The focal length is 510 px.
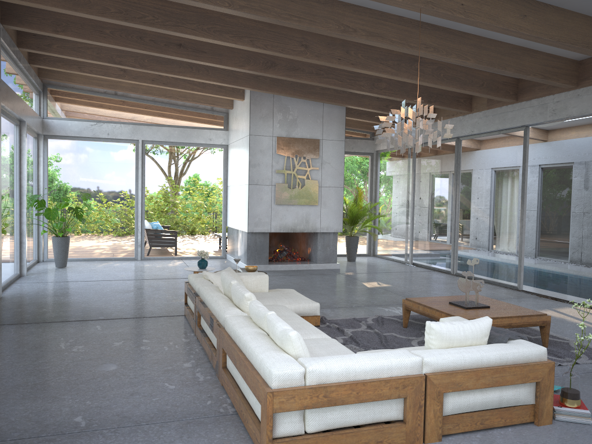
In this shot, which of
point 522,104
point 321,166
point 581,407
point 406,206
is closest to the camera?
point 581,407

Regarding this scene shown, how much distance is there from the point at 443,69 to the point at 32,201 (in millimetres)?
7656

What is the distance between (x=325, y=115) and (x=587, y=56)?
15.9 ft

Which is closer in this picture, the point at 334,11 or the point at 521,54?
the point at 334,11

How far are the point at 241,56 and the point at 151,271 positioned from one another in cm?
439

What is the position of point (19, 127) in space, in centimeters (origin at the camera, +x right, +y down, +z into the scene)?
(-473, -162, 878)

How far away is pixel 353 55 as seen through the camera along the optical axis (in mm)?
7464

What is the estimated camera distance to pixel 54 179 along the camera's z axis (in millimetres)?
10907

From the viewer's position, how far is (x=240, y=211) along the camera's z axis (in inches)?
424

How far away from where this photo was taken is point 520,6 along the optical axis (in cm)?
552

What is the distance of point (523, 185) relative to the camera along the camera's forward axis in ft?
28.0

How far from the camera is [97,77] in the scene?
34.6 feet

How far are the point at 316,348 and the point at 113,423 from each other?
4.94 ft

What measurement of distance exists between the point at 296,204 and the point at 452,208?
3144 mm

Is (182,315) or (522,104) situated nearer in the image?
(182,315)

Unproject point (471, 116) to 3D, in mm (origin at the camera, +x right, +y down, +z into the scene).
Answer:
(3275, -1969, 9570)

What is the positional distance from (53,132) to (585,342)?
1028cm

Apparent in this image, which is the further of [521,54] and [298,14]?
[521,54]

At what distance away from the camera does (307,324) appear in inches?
185

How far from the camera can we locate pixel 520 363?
3.31 meters

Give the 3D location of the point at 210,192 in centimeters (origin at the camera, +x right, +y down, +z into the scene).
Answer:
(-201, -68, 1199)

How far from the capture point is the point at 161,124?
11.5 m

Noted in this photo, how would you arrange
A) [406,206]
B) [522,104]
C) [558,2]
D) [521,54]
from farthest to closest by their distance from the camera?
[406,206] → [522,104] → [521,54] → [558,2]
